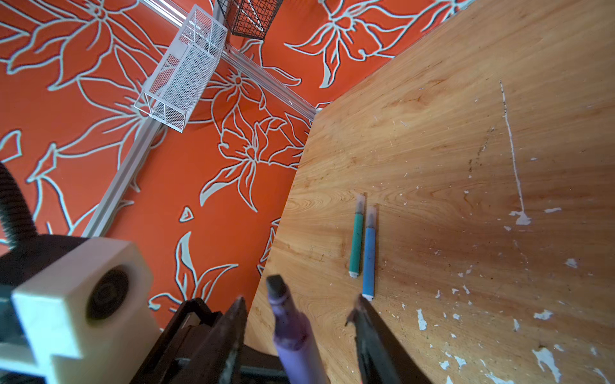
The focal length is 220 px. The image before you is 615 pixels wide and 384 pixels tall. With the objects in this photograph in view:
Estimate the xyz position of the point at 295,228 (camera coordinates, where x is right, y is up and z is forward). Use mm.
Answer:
(-14, -108, 577)

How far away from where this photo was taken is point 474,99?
0.292 metres

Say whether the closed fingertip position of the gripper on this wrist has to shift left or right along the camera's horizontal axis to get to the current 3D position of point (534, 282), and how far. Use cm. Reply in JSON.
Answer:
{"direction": "right", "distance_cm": 19.9}

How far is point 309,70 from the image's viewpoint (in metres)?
0.665

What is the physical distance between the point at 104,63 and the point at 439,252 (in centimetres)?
81.1

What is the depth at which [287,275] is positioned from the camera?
1.707ft

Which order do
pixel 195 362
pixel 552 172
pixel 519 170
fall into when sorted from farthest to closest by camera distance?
pixel 519 170 → pixel 552 172 → pixel 195 362

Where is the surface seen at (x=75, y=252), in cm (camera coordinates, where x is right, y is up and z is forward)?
(-9.0, -2.5, 8.6)

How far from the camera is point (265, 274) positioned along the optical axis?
61.8 centimetres

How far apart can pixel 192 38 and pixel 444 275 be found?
0.662 metres

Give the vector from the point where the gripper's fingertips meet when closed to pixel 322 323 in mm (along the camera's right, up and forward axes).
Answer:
(38, -168, 269)

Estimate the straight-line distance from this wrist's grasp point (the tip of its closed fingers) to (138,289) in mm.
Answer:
74

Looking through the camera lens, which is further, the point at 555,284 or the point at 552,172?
the point at 552,172

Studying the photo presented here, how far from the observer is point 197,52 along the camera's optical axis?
1.750ft

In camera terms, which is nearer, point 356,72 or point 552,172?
point 552,172

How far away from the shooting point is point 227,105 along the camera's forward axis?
0.689 metres

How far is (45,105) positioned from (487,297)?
2.789 ft

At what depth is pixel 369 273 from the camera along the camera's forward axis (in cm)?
31.2

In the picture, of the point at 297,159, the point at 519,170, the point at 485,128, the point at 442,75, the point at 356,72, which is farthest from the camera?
the point at 297,159

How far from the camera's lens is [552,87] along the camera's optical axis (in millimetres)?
225

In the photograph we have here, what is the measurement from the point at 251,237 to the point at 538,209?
62.9cm

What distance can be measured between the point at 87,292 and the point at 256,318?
0.569 meters

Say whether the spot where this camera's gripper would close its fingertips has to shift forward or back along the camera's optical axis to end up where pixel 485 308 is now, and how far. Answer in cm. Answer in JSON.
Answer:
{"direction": "forward", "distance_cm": 10.6}

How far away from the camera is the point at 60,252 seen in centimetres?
8.6

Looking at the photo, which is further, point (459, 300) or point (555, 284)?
point (459, 300)

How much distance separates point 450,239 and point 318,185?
347 millimetres

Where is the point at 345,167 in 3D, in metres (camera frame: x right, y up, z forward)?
(0.103, 0.038, 0.491)
